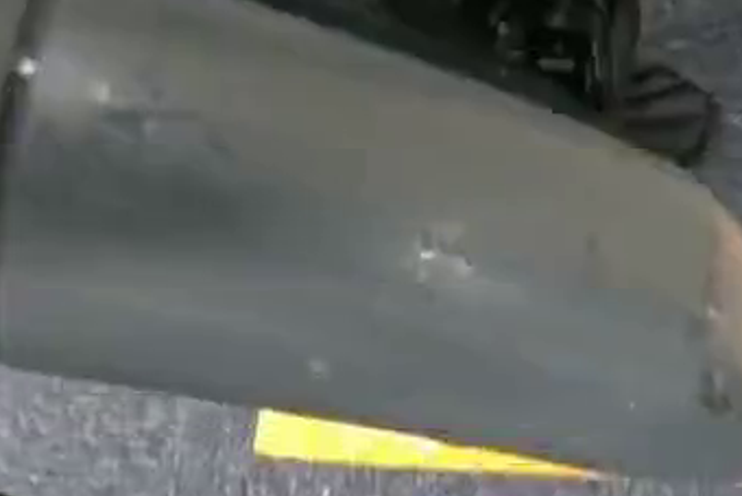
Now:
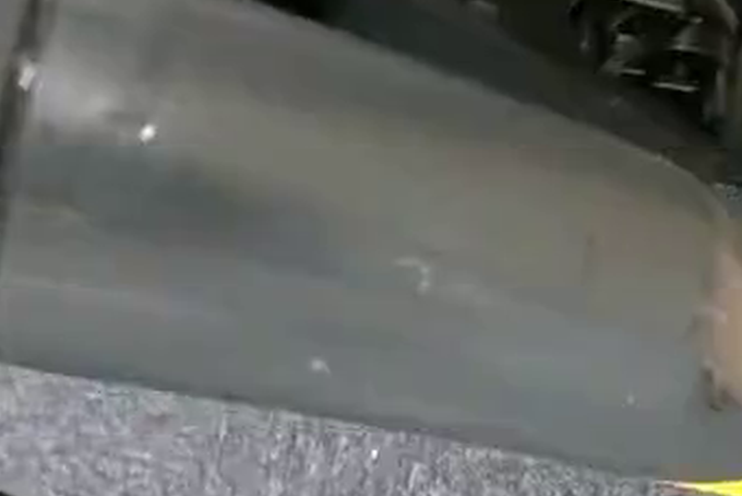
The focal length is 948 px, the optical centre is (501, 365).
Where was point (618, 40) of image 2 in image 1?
[500, 28]
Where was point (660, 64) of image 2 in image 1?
[540, 42]
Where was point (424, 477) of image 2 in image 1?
out of view
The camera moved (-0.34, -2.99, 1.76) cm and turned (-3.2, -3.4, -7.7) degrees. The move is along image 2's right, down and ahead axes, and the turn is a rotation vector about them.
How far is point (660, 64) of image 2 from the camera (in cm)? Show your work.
In image 1: (540, 42)
Lens distortion: small
With the camera's turn undone = (540, 42) rotated by (3.2, 3.4, 7.7) degrees = (646, -8)
Disparity in y = -8 - 64 = -72 px
Pixels from centre = -8 - 365 = -373 px
Depth = (focal length · move down - pixels from centre · move ahead) / disparity = (948 · (-2.99) - (-373) · 1.76) / (-72) = (-2834.52 - (-656.48)) / (-72) = -2178.04 / (-72) = 30.3 cm
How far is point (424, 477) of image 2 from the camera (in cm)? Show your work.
In image 1: out of view, so can't triangulate
Depth by eye ≈ 80.2 cm
